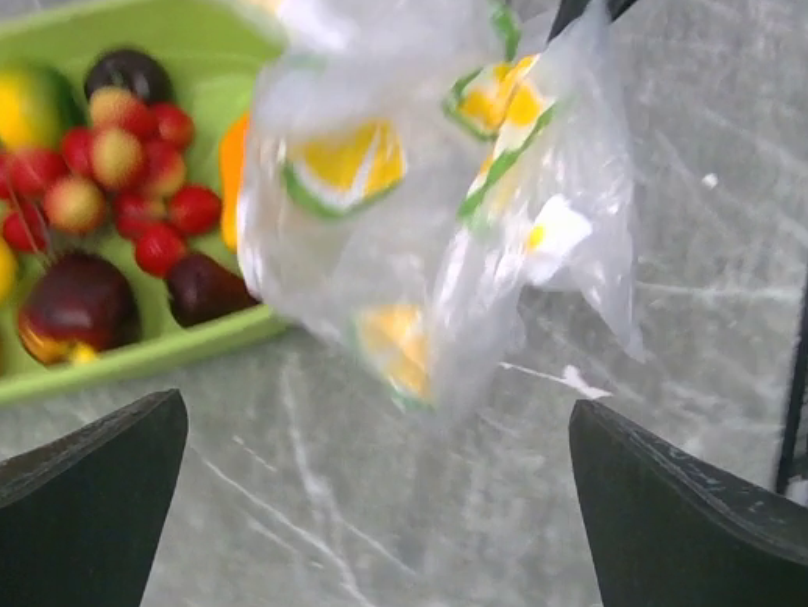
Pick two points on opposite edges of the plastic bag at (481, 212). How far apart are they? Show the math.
True size ≈ 13.3 cm
Opposite edges: (240, 246), (632, 191)
Apparent size = √((632 - 240)² + (246 - 191)²) = 396 px
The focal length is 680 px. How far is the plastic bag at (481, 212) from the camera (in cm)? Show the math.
Distance = focal length · true size / apparent size = 680 · 13.3 / 396 = 22.8 cm
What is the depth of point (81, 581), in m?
0.10
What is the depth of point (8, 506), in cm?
8.4
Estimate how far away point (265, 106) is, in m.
0.22
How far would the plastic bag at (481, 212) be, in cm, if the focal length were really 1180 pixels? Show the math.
Distance = focal length · true size / apparent size = 1180 · 13.3 / 396 = 39.6 cm
